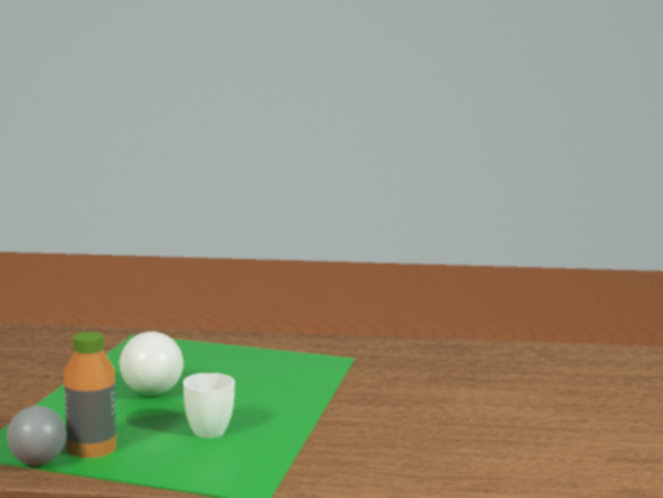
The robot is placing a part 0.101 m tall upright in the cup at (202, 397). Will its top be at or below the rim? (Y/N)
N
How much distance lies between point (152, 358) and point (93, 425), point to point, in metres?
0.153 m
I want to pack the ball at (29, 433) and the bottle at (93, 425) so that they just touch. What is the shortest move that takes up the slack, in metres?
0.006 m
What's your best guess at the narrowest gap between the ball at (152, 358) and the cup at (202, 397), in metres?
0.067 m
